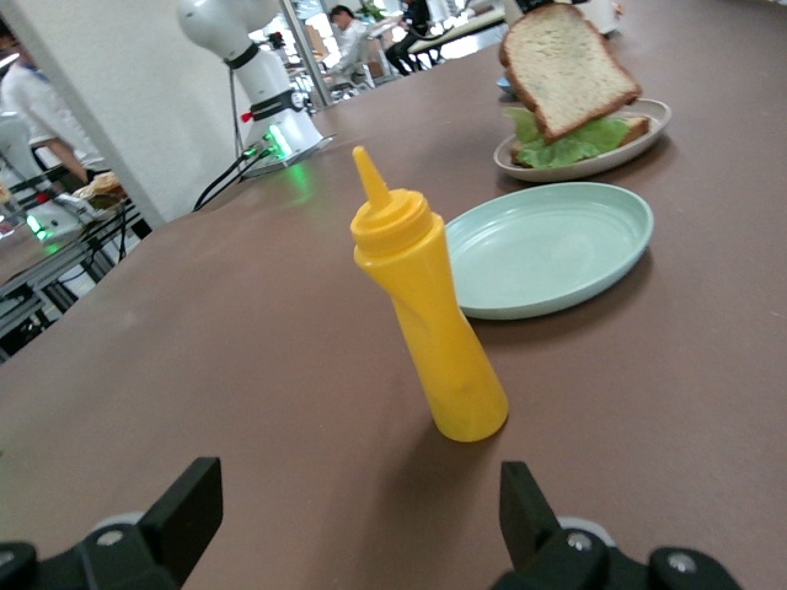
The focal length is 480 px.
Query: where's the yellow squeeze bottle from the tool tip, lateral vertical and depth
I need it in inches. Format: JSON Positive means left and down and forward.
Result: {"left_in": 0, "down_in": -3, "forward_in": 2}
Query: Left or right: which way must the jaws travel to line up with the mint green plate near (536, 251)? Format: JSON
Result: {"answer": "right"}
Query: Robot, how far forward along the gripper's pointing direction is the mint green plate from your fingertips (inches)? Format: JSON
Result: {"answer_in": 10}
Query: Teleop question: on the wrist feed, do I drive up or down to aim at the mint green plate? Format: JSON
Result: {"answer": "up"}
